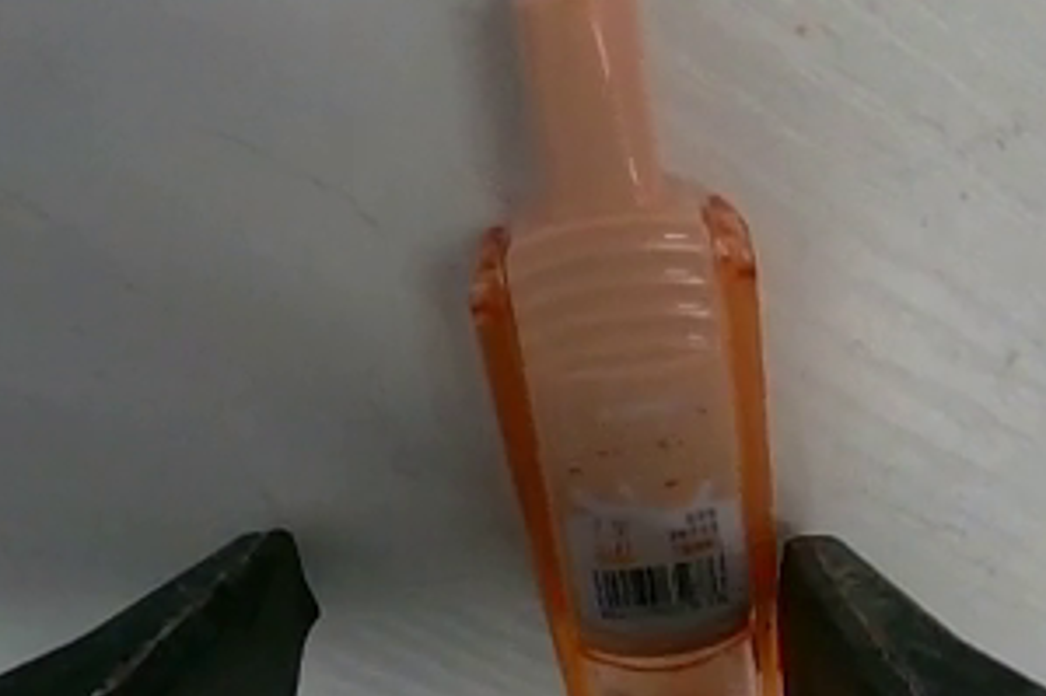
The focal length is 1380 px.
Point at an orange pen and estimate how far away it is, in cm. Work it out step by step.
Location: (613, 299)
Opposite edges: (488, 371), (760, 352)
Span in pixels = √((760 − 488)² + (371 − 352)²) = 273 px
True span ≈ 2.7 cm
Depth = focal length × true span / span in pixels = 1380 × 2.7 / 273 = 13.6 cm
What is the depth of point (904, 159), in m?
0.132
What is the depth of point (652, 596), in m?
0.139
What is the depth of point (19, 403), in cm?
14.1
